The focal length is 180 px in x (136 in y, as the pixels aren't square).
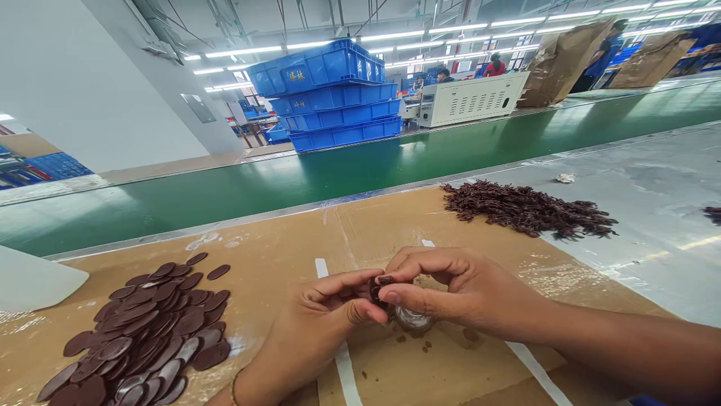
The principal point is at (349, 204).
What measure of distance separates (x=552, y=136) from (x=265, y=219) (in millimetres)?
1786

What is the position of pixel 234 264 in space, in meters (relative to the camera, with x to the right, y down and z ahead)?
(-0.201, 0.138, 0.307)

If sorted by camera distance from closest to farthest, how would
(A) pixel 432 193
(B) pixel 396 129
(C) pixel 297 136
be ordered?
(A) pixel 432 193
(C) pixel 297 136
(B) pixel 396 129

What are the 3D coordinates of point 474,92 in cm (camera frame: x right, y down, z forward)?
(68.2, -80.1, 95.5)

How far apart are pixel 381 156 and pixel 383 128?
0.812 ft

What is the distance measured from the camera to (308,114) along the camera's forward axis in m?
0.766

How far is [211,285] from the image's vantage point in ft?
0.907

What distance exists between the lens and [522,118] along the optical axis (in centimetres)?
114.4

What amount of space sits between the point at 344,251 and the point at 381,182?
1172 mm

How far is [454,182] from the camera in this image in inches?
17.56

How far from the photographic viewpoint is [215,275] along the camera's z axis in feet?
0.957

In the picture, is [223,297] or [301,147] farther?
[301,147]

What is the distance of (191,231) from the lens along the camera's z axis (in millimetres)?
431

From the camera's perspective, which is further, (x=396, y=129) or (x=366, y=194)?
(x=396, y=129)

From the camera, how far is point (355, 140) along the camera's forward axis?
952mm

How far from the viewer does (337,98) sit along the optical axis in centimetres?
68.4

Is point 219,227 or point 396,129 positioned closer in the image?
point 219,227

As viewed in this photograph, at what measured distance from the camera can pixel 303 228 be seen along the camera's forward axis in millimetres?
366

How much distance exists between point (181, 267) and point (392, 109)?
118.2 cm

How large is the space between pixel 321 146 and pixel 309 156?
227mm

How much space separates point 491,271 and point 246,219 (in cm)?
46.5

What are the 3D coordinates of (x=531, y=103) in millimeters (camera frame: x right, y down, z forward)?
(1295, -955, 1249)

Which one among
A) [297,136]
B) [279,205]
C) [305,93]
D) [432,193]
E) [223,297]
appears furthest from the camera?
[279,205]
